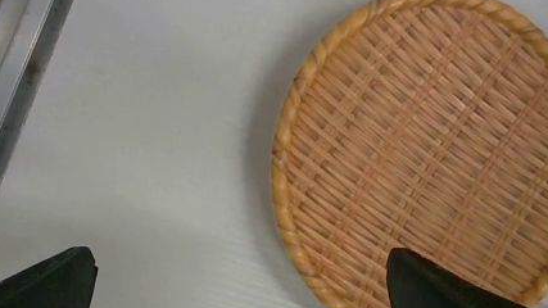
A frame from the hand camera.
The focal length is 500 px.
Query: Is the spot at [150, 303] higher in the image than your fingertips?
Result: no
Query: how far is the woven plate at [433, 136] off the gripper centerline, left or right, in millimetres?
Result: right by 90
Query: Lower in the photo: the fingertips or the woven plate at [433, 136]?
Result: the fingertips
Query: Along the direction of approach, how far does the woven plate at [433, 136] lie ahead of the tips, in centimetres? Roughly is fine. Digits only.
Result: 10
